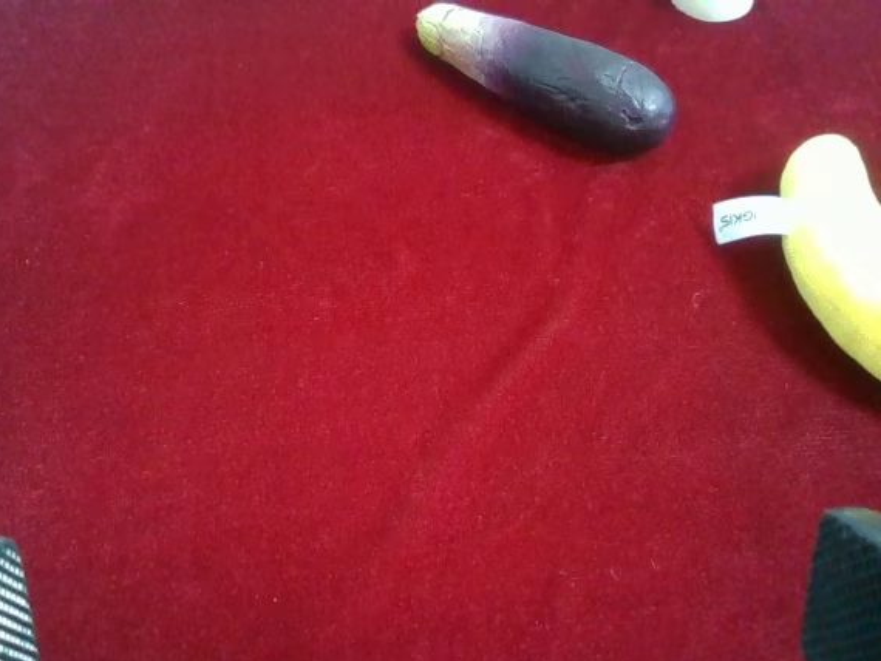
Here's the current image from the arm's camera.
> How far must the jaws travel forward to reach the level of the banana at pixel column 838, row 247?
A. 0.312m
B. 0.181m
A. 0.312m
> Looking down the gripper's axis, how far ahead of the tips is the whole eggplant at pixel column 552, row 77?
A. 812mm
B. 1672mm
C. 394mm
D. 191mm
C. 394mm
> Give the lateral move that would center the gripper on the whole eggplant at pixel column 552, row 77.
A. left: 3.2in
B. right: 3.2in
B. right: 3.2in
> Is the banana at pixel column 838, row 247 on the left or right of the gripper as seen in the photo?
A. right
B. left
A. right
